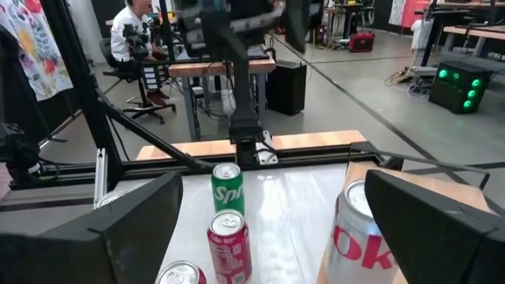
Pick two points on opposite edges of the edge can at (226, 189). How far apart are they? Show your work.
Actual size: about 6.0 cm
Edges: (212, 190), (242, 188)
Size in pixels = sqrt((242 - 212)^2 + (190 - 188)^2) = 30 px
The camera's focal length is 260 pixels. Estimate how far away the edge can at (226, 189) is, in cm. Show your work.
Distance = focal length * actual size / size in pixels = 260 * 6.0 / 30 = 52.0 cm
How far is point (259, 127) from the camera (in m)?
0.67
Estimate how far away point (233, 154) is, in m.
0.76
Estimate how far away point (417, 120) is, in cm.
271.9
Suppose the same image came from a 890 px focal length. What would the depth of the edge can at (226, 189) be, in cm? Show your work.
Distance = focal length * actual size / size in pixels = 890 * 6.0 / 30 = 178.0 cm
